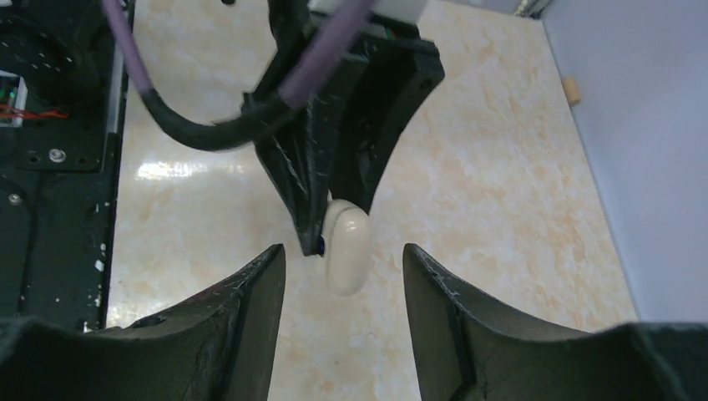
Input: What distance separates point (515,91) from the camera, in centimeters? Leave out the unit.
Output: 62.4
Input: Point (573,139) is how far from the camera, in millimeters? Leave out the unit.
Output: 633
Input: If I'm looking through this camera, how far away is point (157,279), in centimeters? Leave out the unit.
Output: 36.4
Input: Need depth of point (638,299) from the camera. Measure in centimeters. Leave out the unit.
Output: 57.1
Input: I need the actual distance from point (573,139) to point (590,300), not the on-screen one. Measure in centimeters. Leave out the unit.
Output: 27.8
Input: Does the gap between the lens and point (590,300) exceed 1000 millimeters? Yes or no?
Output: no
